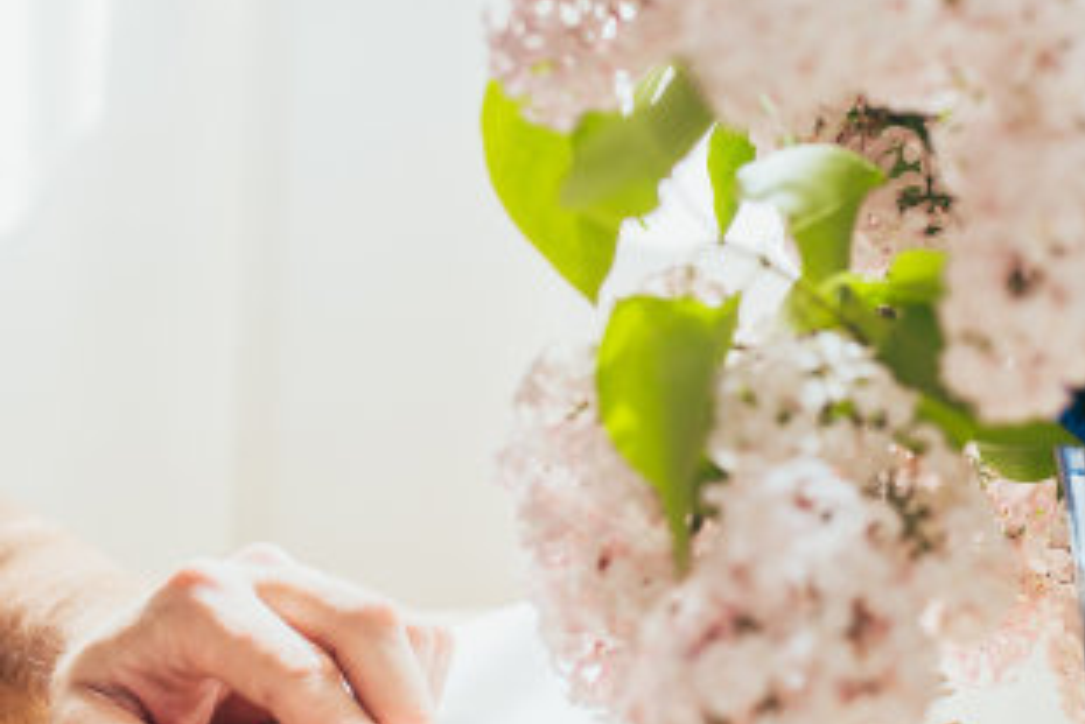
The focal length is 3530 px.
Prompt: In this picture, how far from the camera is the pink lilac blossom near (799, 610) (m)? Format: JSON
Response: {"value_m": 1.068}

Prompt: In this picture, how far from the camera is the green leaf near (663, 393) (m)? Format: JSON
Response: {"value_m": 1.153}

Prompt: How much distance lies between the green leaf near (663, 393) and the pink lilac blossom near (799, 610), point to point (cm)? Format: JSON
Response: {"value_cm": 11.4}

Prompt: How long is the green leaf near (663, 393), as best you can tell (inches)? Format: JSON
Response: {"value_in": 3.4}

